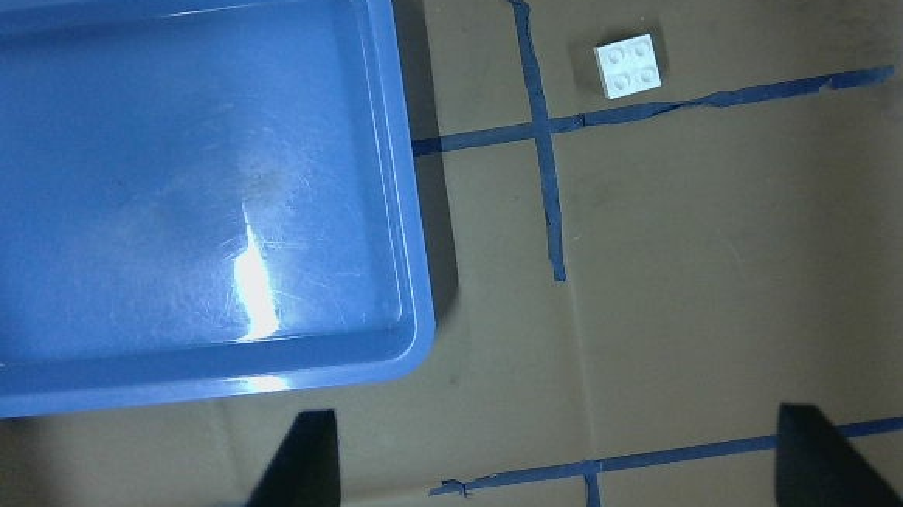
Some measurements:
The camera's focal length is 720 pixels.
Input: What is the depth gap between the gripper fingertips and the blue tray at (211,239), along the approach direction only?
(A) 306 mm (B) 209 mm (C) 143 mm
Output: A
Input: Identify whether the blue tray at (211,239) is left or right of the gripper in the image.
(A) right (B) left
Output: B
